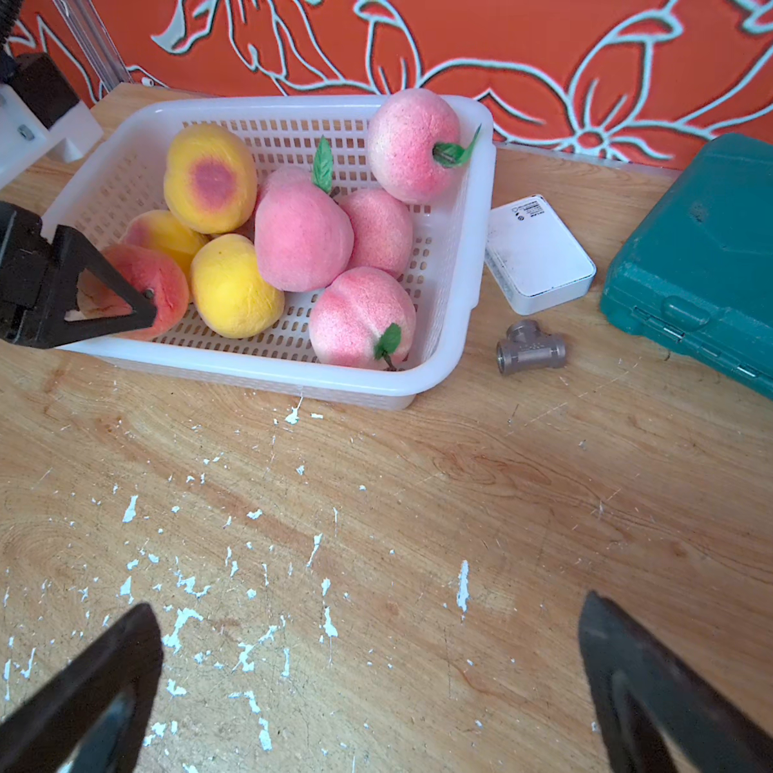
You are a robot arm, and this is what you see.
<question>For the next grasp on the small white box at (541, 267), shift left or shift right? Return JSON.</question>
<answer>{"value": "right"}</answer>
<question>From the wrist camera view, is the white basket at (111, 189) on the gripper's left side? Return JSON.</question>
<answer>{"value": true}</answer>
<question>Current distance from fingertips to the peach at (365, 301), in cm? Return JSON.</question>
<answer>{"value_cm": 23.1}</answer>
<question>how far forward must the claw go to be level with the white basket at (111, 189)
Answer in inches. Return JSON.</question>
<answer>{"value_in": 14.6}</answer>
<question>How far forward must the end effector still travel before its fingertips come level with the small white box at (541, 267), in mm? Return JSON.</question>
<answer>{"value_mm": 305}</answer>
